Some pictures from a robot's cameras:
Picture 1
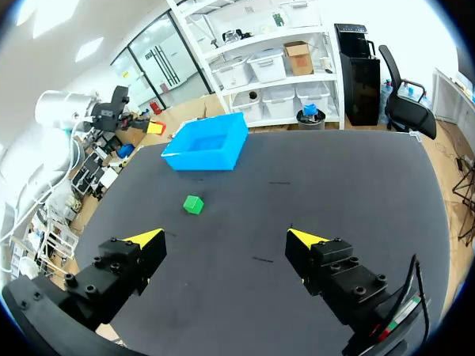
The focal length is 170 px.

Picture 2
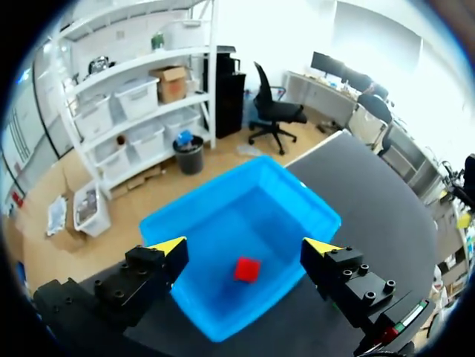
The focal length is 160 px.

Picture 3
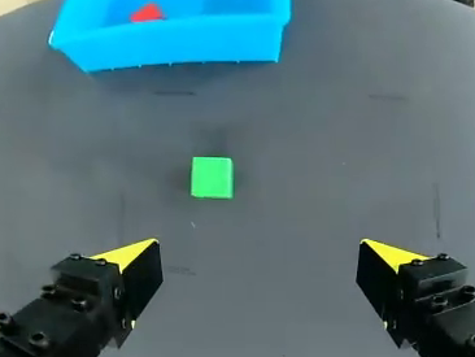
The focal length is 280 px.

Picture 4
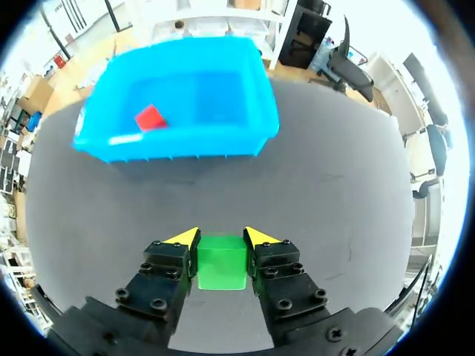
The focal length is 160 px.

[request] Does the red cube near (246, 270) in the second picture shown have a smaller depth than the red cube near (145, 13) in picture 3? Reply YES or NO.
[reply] YES
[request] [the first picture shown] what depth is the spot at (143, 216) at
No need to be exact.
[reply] 43 centimeters
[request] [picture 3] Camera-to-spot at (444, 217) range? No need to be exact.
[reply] 21 centimeters
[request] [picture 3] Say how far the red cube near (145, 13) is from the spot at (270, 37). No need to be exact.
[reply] 13 centimeters
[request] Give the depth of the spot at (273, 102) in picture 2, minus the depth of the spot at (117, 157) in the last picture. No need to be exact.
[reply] 113 centimeters
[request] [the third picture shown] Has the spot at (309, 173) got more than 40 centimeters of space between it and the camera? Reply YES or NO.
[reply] NO
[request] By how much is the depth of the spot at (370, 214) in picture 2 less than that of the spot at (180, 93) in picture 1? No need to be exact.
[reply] 320 centimeters
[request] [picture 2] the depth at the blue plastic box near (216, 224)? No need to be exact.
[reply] 25 centimeters
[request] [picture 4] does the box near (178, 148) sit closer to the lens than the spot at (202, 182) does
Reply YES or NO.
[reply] YES
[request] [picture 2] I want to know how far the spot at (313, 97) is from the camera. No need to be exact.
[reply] 246 centimeters
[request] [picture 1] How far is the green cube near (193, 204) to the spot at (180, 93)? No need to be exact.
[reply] 399 centimeters
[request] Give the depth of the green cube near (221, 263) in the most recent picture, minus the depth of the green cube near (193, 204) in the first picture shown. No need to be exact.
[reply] -27 centimeters
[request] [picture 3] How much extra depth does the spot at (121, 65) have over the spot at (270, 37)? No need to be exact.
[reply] 4 centimeters
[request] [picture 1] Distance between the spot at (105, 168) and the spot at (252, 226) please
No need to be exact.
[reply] 322 centimeters
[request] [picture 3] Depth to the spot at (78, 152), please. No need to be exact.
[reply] 25 centimeters
